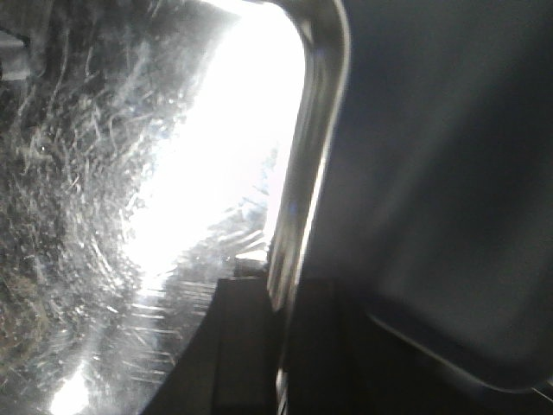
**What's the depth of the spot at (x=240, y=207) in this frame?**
I'd estimate 154 millimeters.

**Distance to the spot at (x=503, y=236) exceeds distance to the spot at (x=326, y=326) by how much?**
127 millimeters farther.

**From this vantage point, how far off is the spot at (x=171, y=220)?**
Its depth is about 163 millimeters.

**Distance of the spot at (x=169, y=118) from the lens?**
The camera is 155 millimeters from the spot at (x=169, y=118).

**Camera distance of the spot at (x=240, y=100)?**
Maybe 152 millimeters.

